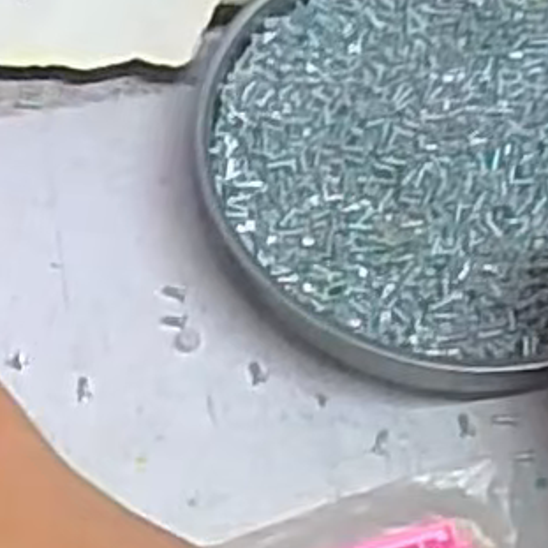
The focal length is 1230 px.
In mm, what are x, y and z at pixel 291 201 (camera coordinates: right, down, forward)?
(5, -19, 334)

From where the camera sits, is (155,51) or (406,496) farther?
(155,51)

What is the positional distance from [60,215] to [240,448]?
84mm

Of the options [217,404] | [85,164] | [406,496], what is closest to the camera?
[406,496]

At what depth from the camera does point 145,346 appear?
32.3 cm

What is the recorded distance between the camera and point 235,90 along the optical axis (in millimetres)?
341

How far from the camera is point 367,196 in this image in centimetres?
33.9

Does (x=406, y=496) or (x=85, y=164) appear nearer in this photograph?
(x=406, y=496)

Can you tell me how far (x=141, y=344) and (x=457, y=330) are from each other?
0.269 feet

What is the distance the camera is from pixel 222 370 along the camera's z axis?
320mm

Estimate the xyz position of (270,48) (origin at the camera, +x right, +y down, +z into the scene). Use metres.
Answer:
(-0.001, -0.063, 0.349)

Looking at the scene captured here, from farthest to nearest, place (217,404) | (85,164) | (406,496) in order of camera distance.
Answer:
1. (85,164)
2. (217,404)
3. (406,496)

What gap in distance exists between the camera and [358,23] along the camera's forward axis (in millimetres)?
360

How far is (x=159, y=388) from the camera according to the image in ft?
1.04

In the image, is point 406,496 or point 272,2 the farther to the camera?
point 272,2

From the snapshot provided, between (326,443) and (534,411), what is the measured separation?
0.173 feet

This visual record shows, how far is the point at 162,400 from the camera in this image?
1.038ft

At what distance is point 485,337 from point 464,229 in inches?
1.31

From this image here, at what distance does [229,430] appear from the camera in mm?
314

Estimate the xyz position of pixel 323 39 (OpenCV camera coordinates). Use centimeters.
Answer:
(1.4, -6.7, 35.6)

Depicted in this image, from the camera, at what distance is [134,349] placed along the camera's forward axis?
323 mm

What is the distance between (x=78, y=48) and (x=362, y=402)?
0.13 metres

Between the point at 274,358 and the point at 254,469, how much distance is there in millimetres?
30
